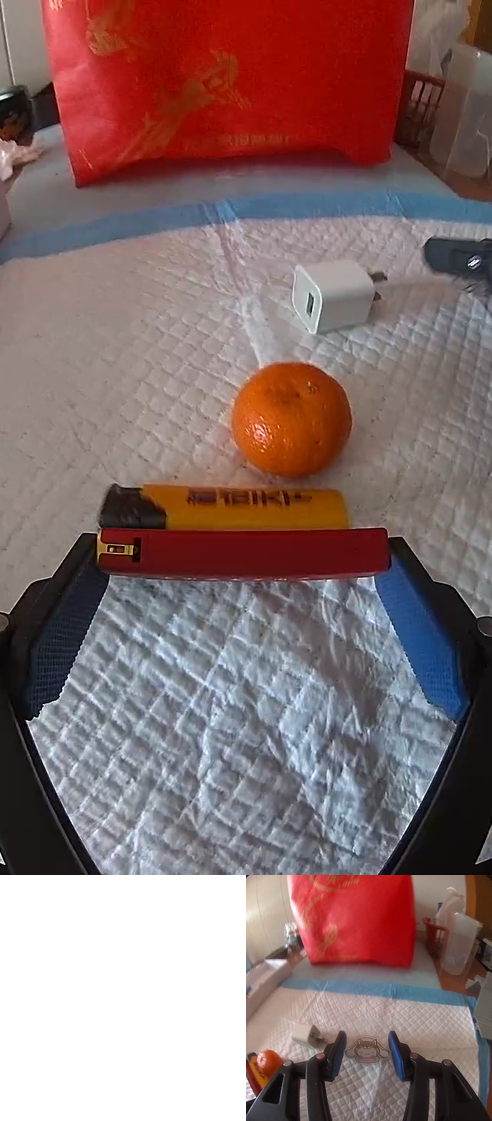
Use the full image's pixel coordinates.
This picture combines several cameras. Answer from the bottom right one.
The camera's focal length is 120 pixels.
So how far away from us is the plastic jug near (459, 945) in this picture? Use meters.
0.163 meters.
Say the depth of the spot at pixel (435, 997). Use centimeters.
17.2 centimeters.
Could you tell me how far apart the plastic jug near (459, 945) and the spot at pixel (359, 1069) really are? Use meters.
0.271 meters.
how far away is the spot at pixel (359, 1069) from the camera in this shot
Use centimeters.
11.0 centimeters.
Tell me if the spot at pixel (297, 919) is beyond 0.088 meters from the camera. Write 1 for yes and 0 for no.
1
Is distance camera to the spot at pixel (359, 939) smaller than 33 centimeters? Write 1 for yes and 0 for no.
1
